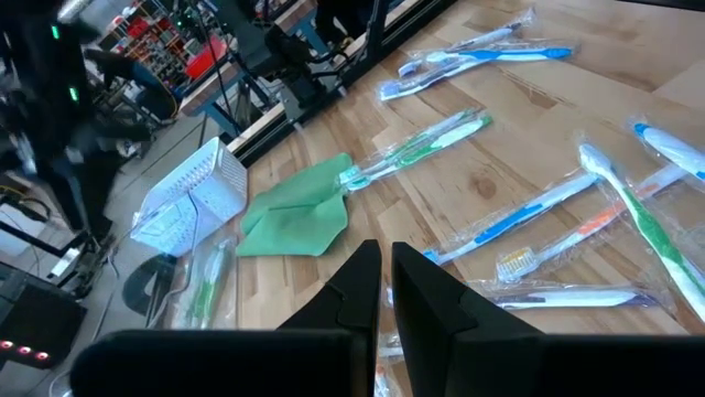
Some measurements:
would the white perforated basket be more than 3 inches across yep
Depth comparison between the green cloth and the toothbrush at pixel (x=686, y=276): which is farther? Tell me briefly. The green cloth, by depth.
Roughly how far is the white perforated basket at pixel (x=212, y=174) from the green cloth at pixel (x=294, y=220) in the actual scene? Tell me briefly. 7.1 inches or so.
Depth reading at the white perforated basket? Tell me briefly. About 21.7 inches from the camera.
